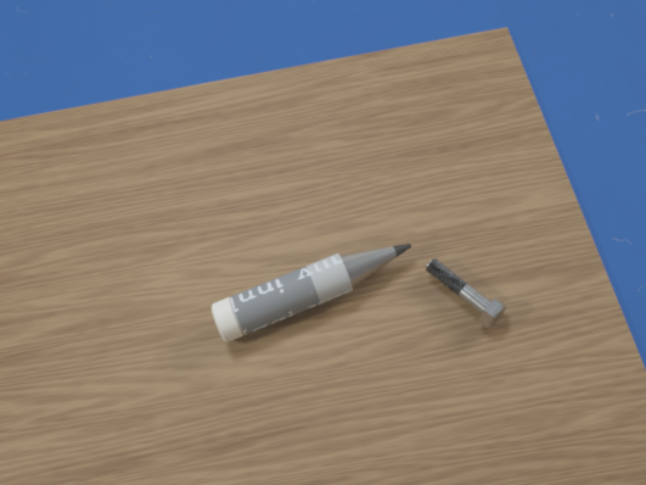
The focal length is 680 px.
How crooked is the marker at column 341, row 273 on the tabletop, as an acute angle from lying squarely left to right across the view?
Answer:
21 degrees.
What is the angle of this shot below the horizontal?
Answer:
60 degrees.
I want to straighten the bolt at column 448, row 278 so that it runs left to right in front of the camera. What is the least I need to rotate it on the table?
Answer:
46 degrees.
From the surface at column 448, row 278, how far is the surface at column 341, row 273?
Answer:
50 millimetres.
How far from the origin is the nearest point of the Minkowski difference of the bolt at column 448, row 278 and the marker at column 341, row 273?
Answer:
12 millimetres.
